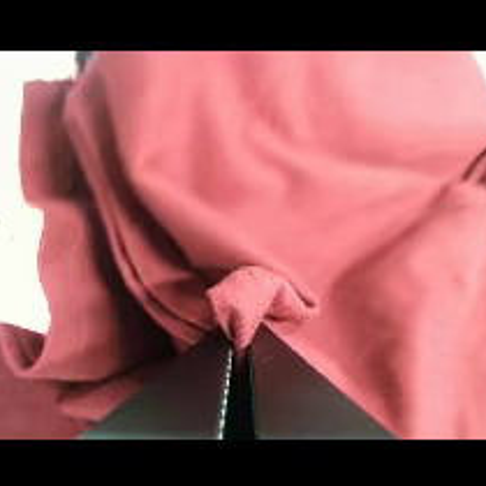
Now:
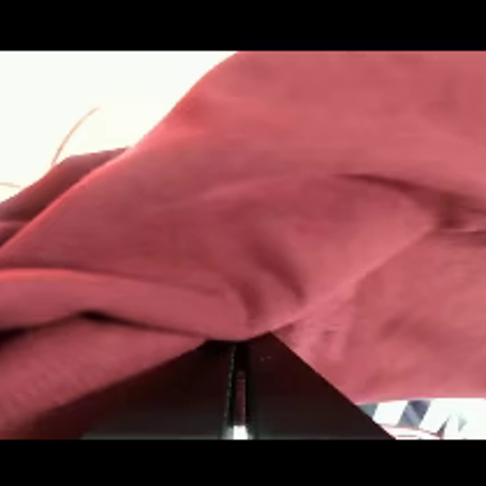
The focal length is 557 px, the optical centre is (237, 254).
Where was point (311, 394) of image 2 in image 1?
on the gripper
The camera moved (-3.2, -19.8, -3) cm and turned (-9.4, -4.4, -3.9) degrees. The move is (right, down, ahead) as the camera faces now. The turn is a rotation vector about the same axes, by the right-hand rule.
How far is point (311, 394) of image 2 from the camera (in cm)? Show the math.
In image 1: it moves with the camera, so can't triangulate
Depth by eye ~ 12.0 cm
